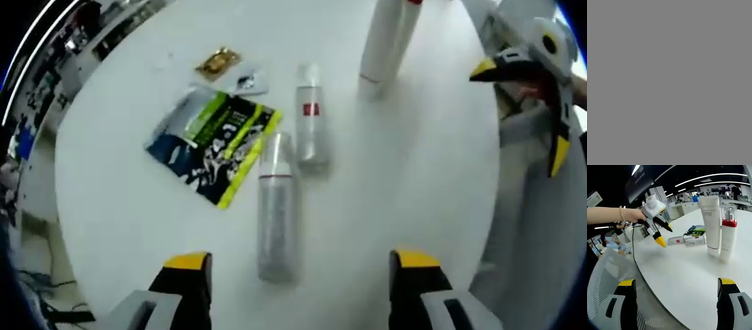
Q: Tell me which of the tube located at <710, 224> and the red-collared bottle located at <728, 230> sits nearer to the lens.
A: the red-collared bottle
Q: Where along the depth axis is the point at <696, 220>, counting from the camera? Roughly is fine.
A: 0.55 m
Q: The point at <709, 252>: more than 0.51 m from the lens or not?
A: no
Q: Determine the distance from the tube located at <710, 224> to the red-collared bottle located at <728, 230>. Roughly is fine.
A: 0.06 m
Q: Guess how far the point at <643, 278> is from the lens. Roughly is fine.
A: 0.26 m
